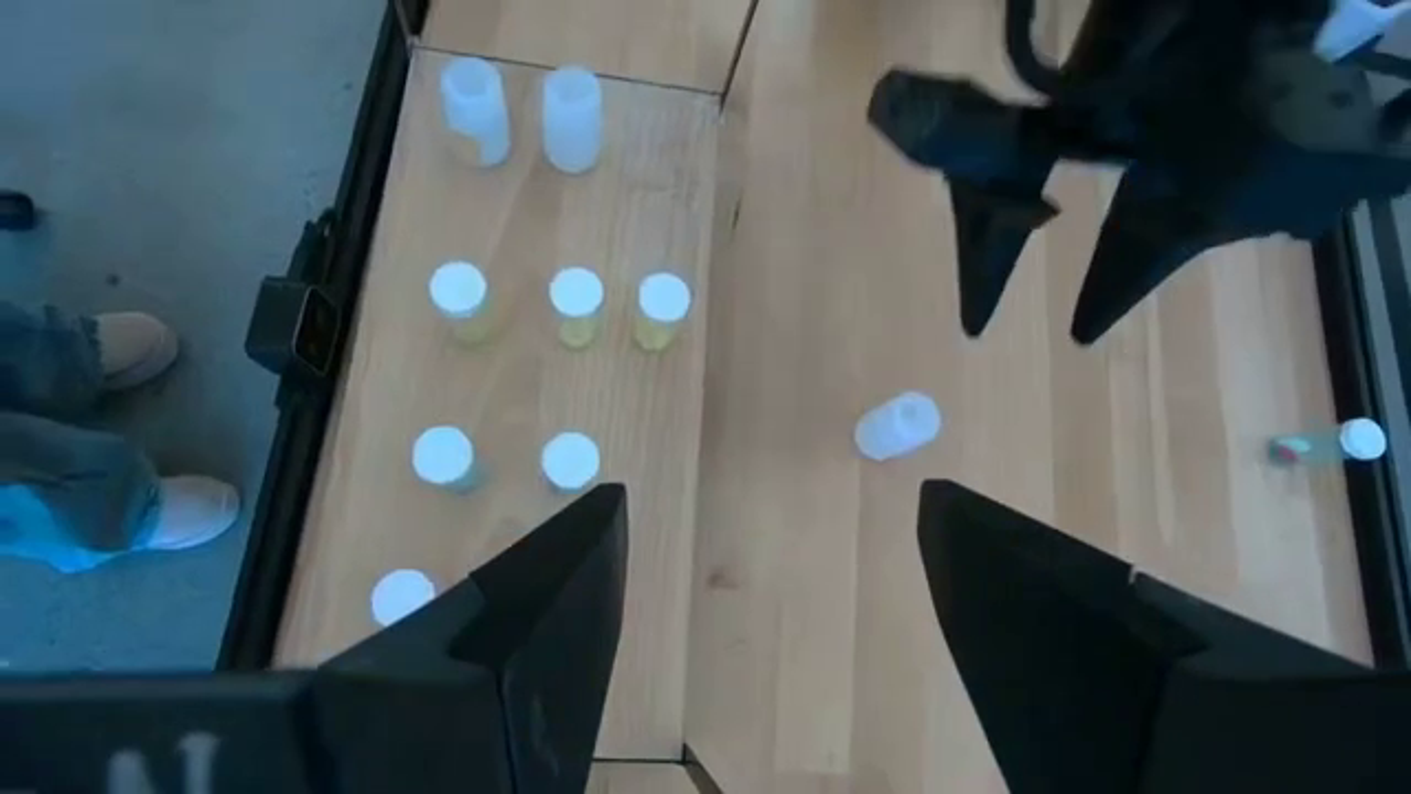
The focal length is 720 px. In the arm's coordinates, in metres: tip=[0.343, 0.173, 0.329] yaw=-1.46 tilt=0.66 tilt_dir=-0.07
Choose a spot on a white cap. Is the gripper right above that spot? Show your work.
White cap: at (569, 459)
Where the gripper would land: (648, 582)
Offset right in the picture ~ -0.042 m
Offset up in the picture ~ 0.054 m
Picture right, in the arm's axes = (cos(yaw), sin(yaw)) = (cos(-1.46), sin(-1.46)) = (0.111, -0.994)
Picture up, in the arm's axes = (-sin(yaw), cos(yaw)) = (0.994, 0.111)
Move = offset right * picture right + offset up * picture up = -0.042 * (0.111, -0.994) + 0.054 * (0.994, 0.111) = (0.049, 0.048) m
New position = tip + move = (0.343, 0.173) + (0.049, 0.048) = (0.392, 0.221) m
Distance to move = sqrt(0.049**2 + 0.048**2) = 0.069 m
Lined up (within 0.02 m)? 0.069 >= 0.02, so no
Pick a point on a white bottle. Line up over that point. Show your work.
White bottle: at (569, 84)
Where the gripper would land: (648, 582)
Offset right in the picture ~ -0.054 m
Offset up in the picture ~ 0.260 m
Picture right, in the arm's axes = (cos(yaw), sin(yaw)) = (cos(-1.46), sin(-1.46)) = (0.111, -0.994)
Picture up, in the arm's axes = (-sin(yaw), cos(yaw)) = (0.994, 0.111)
Move = offset right * picture right + offset up * picture up = -0.054 * (0.111, -0.994) + 0.260 * (0.994, 0.111) = (0.252, 0.083) m
New position = tip + move = (0.343, 0.173) + (0.252, 0.083) = (0.595, 0.256) m
Distance to move = sqrt(0.252**2 + 0.083**2) = 0.265 m
Lined up to begin with (within 0.02 m)? 0.265 >= 0.02, so no
